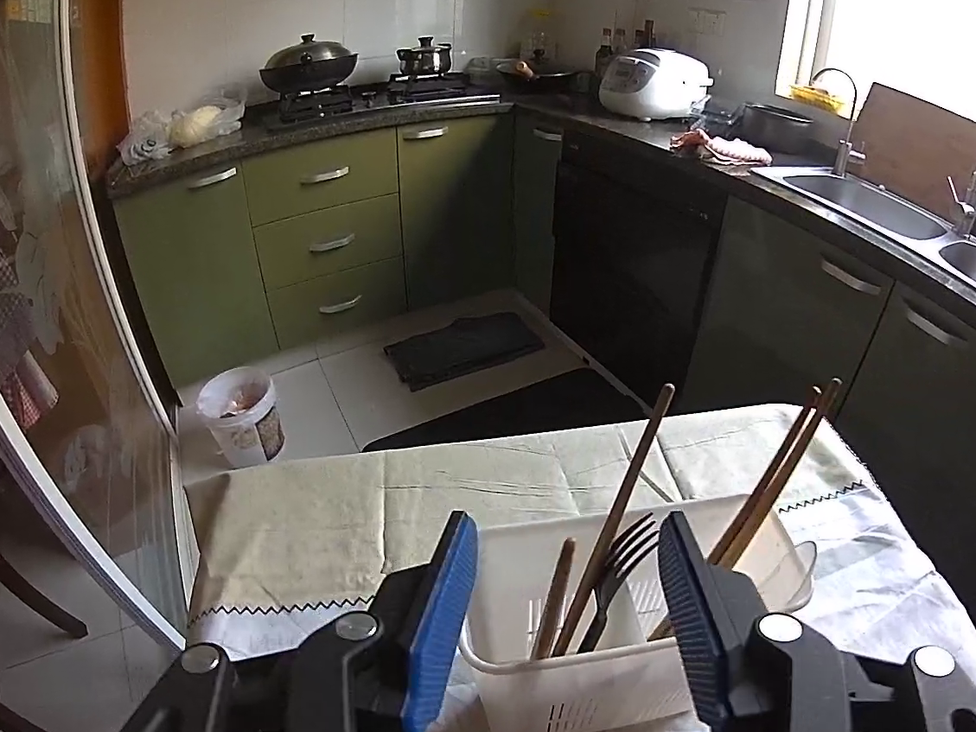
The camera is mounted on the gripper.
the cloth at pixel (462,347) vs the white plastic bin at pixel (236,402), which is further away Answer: The cloth
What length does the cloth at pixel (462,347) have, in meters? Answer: 0.489 m
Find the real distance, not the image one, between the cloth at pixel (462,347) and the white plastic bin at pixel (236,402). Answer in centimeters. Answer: 77.6 cm
